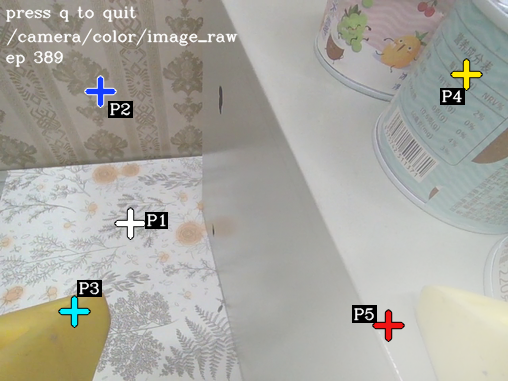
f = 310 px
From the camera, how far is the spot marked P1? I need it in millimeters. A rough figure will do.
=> 475 mm
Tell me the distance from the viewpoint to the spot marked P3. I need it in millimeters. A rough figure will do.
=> 79 mm
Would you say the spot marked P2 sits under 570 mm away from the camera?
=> Yes
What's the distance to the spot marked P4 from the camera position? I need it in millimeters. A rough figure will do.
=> 90 mm
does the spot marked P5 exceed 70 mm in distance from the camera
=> Yes
